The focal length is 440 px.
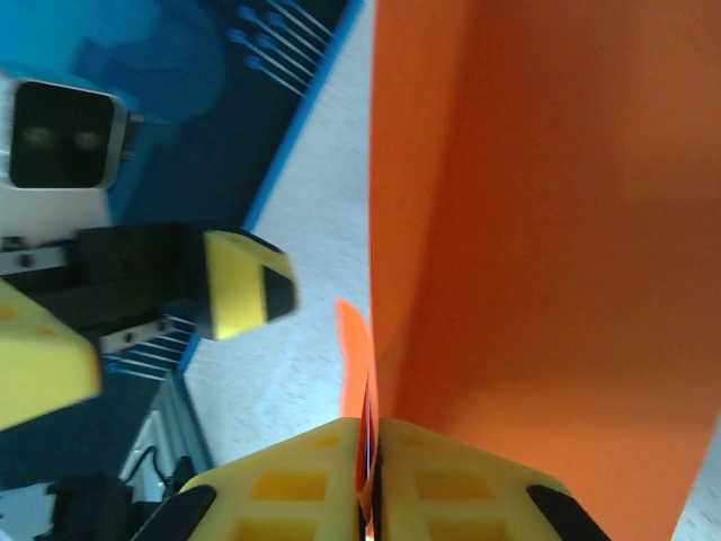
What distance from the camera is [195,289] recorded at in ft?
0.77

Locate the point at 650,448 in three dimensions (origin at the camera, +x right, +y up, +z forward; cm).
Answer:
(8.7, -5.2, 13.2)

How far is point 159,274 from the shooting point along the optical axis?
0.23 metres

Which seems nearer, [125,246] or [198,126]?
[125,246]

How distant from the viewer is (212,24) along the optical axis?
64.8 centimetres

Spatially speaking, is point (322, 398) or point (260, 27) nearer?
point (322, 398)

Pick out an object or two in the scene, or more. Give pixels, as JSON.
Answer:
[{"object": "paper", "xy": [552, 225]}]

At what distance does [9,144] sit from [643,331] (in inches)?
8.99

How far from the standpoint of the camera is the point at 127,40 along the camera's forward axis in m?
0.60

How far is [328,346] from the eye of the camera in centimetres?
42.4

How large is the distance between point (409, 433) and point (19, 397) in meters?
0.10

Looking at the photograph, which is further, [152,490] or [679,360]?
[152,490]

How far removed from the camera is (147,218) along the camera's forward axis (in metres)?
0.68

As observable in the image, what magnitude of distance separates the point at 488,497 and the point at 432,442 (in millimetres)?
16

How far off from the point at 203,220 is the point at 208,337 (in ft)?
0.21

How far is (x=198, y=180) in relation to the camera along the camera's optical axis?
70.1cm

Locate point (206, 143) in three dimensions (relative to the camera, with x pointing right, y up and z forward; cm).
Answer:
(-24.5, 20.7, 69.1)

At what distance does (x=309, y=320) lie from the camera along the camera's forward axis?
468 millimetres
